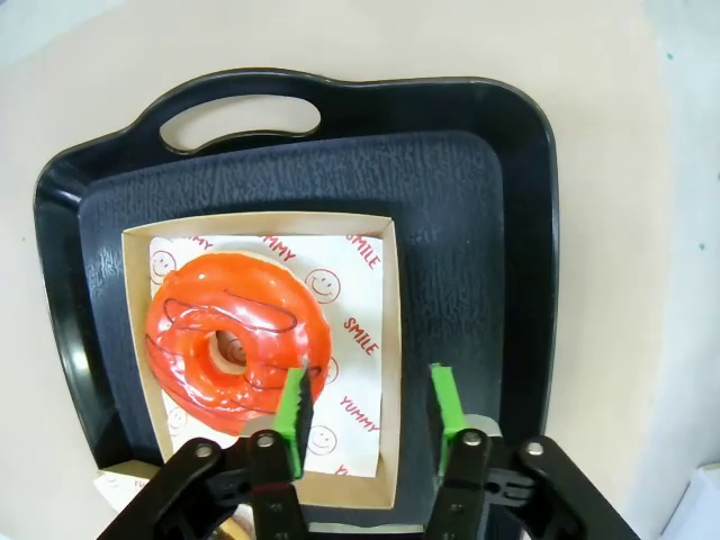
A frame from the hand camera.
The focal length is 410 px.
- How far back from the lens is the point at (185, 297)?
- Roughly 169mm.
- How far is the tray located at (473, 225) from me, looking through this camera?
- Maybe 188mm.
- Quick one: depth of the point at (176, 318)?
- About 171mm.
